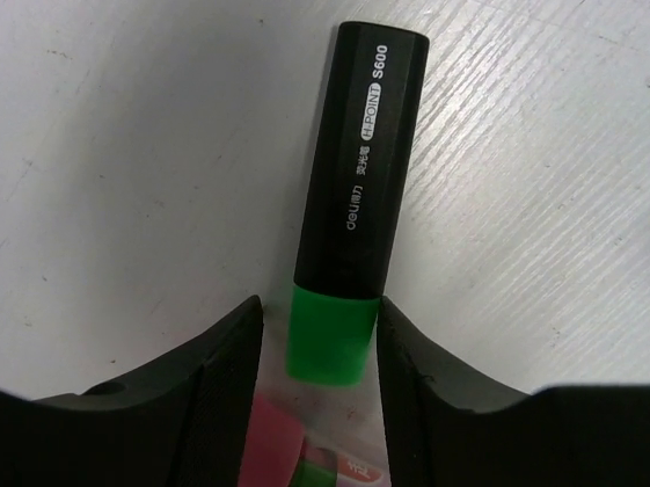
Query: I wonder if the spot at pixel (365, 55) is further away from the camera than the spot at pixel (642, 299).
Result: Nope
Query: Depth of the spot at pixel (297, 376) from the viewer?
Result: It's roughly 0.140 m from the lens.
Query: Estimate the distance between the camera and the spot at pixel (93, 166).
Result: 0.134 m, roughly.
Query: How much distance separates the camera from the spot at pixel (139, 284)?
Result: 0.147 m, roughly.
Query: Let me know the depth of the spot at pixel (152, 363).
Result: That's 0.090 m.
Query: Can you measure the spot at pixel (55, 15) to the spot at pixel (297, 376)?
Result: roughly 0.120 m
